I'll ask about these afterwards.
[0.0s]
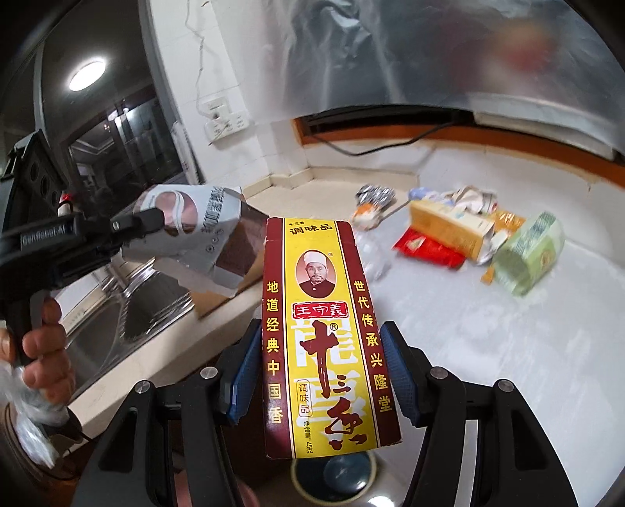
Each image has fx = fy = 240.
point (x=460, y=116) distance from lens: 0.308 m
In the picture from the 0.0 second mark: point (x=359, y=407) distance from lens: 0.084 m
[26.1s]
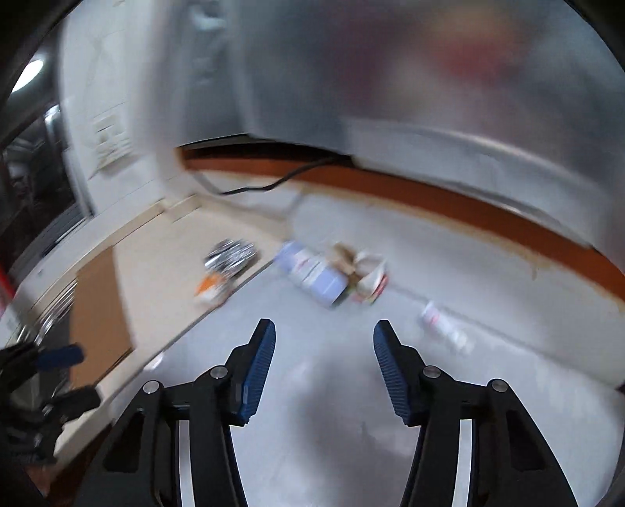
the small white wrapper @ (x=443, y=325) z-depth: 0.240 m
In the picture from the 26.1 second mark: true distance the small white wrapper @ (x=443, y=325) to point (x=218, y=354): 0.261 m
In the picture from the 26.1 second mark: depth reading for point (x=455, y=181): 0.147 m
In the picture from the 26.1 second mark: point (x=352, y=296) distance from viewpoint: 0.297 m
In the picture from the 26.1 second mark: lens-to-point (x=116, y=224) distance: 0.561 m
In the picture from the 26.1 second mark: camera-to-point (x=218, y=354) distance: 0.251 m
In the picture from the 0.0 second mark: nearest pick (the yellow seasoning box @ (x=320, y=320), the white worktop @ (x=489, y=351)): The yellow seasoning box
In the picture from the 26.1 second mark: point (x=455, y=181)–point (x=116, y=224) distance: 0.871 m
